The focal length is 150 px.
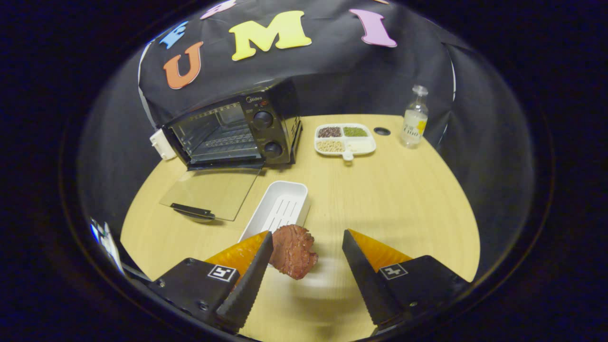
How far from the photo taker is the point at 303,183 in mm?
321

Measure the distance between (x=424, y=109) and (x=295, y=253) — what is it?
42.9cm

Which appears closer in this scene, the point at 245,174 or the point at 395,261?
the point at 395,261

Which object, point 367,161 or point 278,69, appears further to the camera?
point 278,69

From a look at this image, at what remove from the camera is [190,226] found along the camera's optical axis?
0.24m

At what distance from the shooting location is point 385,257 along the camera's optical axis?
3.27 inches

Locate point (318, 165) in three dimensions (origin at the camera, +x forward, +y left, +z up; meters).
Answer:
(0.357, -0.024, 0.023)

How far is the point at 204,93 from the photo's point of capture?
20.81 inches

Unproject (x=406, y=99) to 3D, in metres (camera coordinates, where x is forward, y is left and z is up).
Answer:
(0.537, -0.476, 0.415)

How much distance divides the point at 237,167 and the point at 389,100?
0.71m

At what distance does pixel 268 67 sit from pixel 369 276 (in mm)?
757

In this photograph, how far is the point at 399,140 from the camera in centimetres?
38.7

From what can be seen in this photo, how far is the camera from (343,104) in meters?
0.61

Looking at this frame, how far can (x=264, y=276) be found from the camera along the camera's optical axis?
0.566 ft

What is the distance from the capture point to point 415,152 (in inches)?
13.47

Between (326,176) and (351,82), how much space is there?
52.2 cm

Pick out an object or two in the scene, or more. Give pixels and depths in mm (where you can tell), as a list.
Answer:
- wooden table (403,204): 241 mm
- small black disc (382,130): 431 mm
- clear bottle (414,117)
- white rectangular tray (280,206): 266 mm
- black toaster oven (232,128): 490 mm

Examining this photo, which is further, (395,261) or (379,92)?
(379,92)
